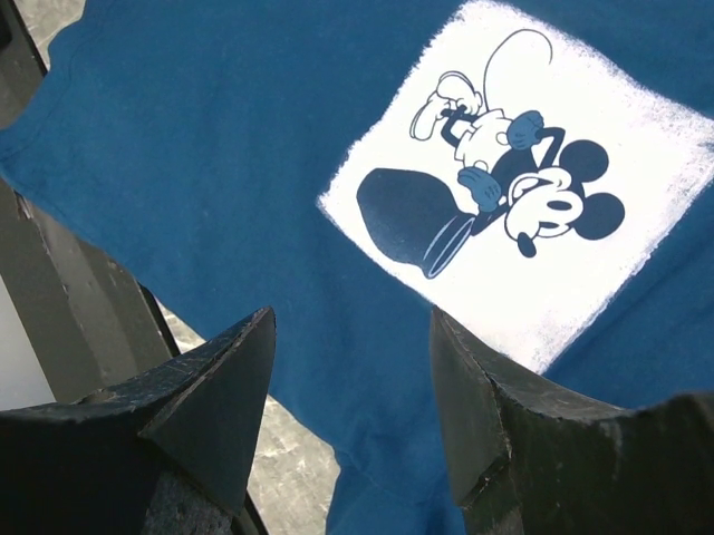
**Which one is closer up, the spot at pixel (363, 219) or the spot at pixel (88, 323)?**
spot at pixel (363, 219)

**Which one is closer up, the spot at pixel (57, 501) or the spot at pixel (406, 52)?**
spot at pixel (57, 501)

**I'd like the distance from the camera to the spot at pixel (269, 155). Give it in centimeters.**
30.7

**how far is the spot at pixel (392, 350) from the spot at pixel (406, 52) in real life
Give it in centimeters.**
19.4

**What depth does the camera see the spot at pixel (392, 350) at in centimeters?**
28.5

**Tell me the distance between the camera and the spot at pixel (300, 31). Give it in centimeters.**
30.2

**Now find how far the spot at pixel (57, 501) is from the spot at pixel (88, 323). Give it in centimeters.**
35.1

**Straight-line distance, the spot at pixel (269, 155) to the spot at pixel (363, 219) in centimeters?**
8.2

